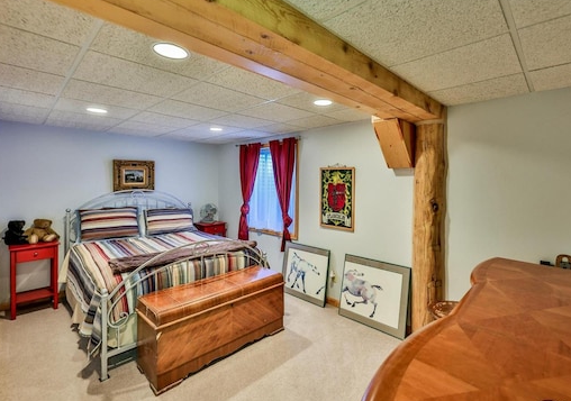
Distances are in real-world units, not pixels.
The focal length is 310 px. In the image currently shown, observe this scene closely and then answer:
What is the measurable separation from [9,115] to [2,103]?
0.61 metres

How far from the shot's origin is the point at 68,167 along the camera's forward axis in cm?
415

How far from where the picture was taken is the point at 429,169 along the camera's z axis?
261cm

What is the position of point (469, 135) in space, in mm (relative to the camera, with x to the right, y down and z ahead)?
(1551, -541, 2487)

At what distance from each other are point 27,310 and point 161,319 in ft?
8.48

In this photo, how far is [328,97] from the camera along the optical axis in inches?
77.9

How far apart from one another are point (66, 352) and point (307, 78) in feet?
9.80

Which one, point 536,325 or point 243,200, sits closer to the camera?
point 536,325

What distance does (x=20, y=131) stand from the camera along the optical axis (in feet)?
12.7

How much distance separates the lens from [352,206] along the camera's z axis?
3.45m

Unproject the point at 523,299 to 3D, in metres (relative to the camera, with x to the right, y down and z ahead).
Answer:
(1.07, 0.45, 1.27)

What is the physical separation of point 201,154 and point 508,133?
4.42 meters

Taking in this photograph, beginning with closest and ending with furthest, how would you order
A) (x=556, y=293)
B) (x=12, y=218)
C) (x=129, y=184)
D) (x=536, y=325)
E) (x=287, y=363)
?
(x=536, y=325)
(x=556, y=293)
(x=287, y=363)
(x=12, y=218)
(x=129, y=184)

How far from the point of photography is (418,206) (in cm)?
269

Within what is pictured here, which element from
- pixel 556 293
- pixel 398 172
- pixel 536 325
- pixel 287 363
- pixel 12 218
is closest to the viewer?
pixel 536 325

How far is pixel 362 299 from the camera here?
3.20 metres

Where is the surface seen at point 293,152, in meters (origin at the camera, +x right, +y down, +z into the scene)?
(0.13, -0.62, 4.07)

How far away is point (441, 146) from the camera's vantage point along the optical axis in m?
2.60

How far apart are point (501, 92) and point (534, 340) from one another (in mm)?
1916

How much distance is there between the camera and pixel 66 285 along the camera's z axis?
12.3 feet

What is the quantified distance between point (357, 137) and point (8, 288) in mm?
4341

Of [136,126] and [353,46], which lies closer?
[353,46]
